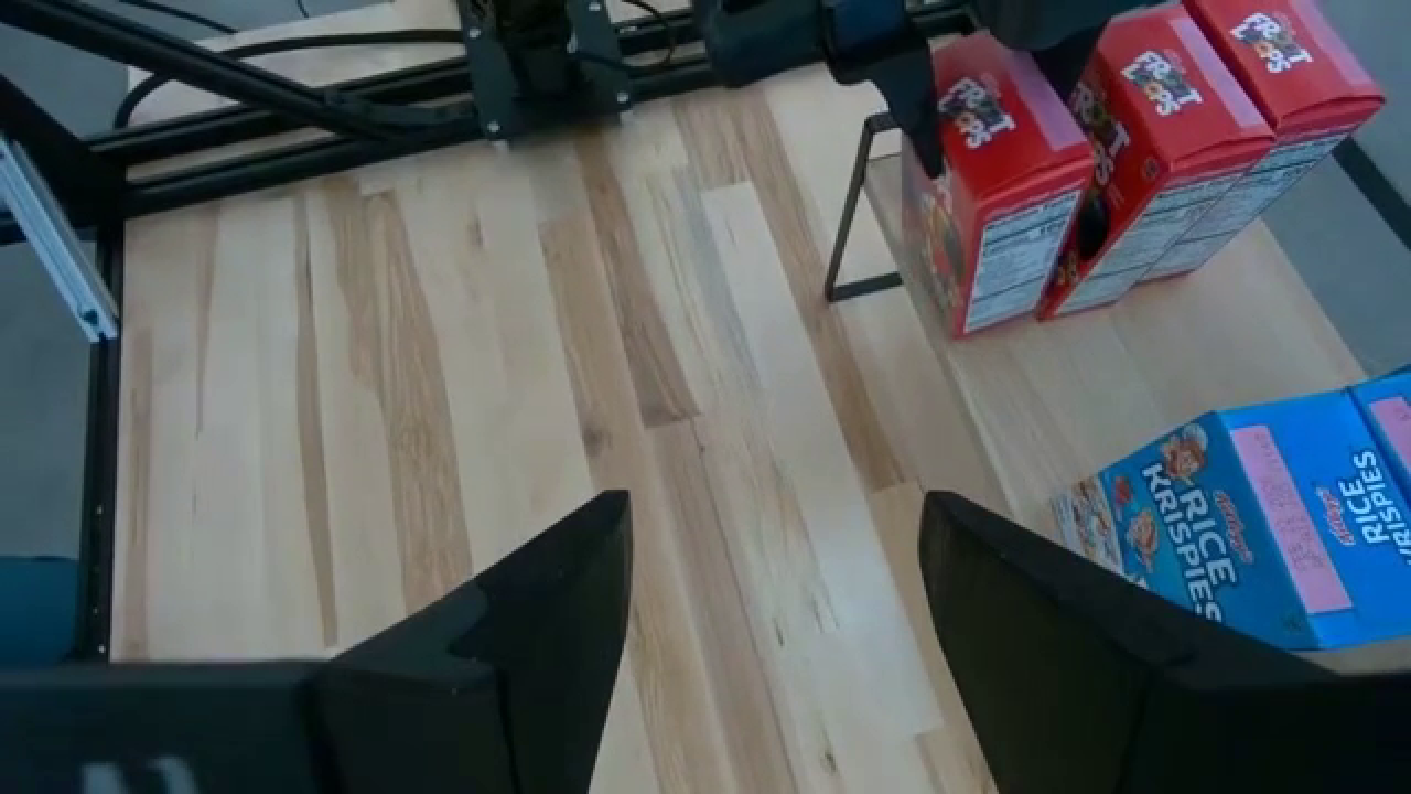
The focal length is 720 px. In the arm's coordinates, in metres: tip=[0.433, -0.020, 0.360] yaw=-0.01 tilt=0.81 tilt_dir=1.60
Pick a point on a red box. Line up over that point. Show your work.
Red box: at (1315, 95)
Going straight down, the gripper lands at: (755, 689)
Error right in the picture ≈ 0.208 m
Error up in the picture ≈ 0.184 m
Picture right, in the arm's axes = (cos(yaw), sin(yaw)) = (cos(-0.01), sin(-0.01)) = (1.000, -0.010)
Picture up, in the arm's axes = (-sin(yaw), cos(yaw)) = (0.010, 1.000)
Move = error right · picture right + error up · picture up = 0.208 · (1.000, -0.010) + 0.184 · (0.010, 1.000) = (0.210, 0.182) m
New position = tip + move = (0.433, -0.020) + (0.210, 0.182) = (0.643, 0.162) m
Distance to move = √(0.210² + 0.182²) = 0.278 m
Lined up to begin with (within 0.02 m)? 0.278 ≥ 0.02, so no
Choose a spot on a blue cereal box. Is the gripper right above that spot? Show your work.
Blue cereal box: at (1246, 519)
Going straight down, the gripper lands at: (755, 689)
Error right in the picture ≈ 0.145 m
Error up in the picture ≈ 0.028 m
Picture right, in the arm's axes = (cos(yaw), sin(yaw)) = (cos(-0.01), sin(-0.01)) = (1.000, -0.010)
Picture up, in the arm's axes = (-sin(yaw), cos(yaw)) = (0.010, 1.000)
Move = error right · picture right + error up · picture up = 0.145 · (1.000, -0.010) + 0.028 · (0.010, 1.000) = (0.145, 0.027) m
New position = tip + move = (0.433, -0.020) + (0.145, 0.027) = (0.578, 0.007) m
Distance to move = √(0.145² + 0.027²) = 0.147 m
Lined up (within 0.02 m)? 0.147 ≥ 0.02, so no
